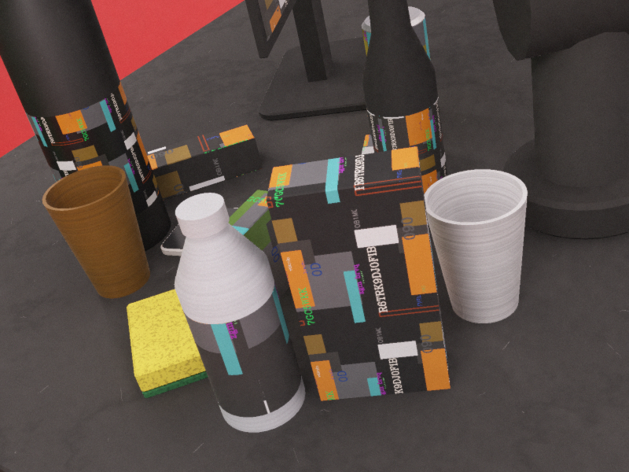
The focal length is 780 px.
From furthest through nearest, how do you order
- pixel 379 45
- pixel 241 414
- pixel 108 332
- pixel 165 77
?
pixel 165 77
pixel 108 332
pixel 379 45
pixel 241 414

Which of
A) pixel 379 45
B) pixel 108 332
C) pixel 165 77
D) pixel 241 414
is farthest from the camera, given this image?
pixel 165 77

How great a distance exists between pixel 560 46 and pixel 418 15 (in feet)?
0.82

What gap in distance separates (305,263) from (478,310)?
0.16 meters

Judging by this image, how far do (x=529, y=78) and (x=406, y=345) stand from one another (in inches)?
19.82

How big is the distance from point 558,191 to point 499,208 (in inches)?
3.51

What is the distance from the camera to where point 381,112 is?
628 millimetres

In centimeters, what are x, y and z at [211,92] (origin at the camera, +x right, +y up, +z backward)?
(-14.1, 19.6, -105.9)

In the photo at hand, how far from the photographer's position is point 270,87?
100.5 cm

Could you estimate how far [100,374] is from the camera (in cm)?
61.5

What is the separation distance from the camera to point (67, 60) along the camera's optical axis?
0.64 meters

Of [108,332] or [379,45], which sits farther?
[108,332]

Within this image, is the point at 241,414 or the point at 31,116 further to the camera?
the point at 31,116

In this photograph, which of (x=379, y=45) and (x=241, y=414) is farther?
(x=379, y=45)

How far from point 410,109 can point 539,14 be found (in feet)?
0.41

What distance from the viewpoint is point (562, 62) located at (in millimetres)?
581

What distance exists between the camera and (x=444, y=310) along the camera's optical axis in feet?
1.96

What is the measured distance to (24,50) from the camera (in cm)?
63.4

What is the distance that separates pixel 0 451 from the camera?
56.5 centimetres

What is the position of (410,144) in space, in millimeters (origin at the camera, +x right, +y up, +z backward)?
(79, 75, -638)

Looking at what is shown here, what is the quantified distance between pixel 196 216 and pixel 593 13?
0.31m

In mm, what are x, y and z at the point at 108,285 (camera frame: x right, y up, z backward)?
(-183, -44, -688)

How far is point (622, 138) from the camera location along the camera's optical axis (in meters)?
0.61
